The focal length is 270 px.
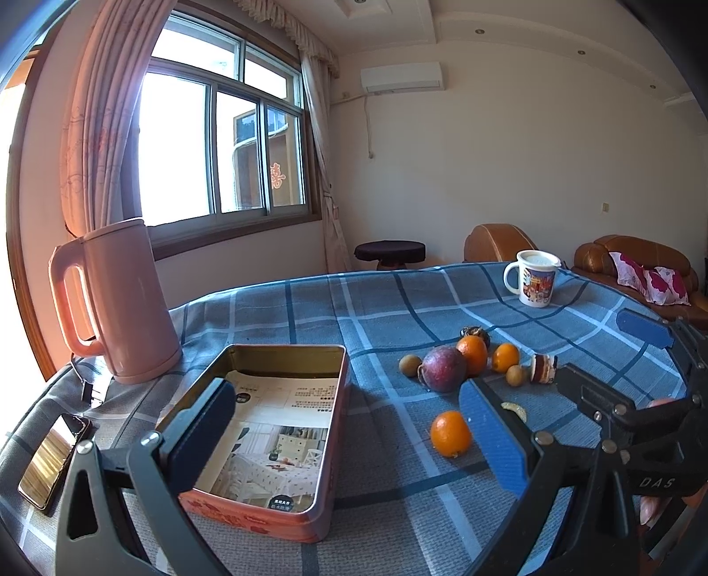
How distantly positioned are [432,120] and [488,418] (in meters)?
2.749

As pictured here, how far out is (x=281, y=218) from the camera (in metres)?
1.888

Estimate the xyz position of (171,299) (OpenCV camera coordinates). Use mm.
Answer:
(-808, -18, 1069)

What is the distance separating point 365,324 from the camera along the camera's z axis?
1.412ft

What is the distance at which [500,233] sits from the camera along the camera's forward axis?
1349 millimetres

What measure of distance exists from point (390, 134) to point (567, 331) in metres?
2.525

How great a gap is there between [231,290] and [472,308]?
18.27 inches

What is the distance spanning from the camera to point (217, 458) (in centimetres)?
19.5

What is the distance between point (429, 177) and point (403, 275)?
2179 mm

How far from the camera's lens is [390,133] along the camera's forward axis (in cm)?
223.1

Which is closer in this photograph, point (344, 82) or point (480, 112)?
point (480, 112)

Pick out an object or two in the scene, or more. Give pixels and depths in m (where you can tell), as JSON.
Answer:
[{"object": "phone", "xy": [48, 461]}, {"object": "open pink tin", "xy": [265, 522], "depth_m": 0.116}, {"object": "pink kettle", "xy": [119, 305], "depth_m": 0.278}, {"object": "lone orange", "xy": [451, 433], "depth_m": 0.185}]

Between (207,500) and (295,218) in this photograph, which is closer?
(207,500)

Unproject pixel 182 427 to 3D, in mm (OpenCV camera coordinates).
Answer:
(-56, 43, 74)

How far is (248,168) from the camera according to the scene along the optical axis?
1637 millimetres

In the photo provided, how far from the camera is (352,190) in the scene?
2.554 metres

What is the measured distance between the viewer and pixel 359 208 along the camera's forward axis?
2597mm

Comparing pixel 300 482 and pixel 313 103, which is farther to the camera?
pixel 313 103
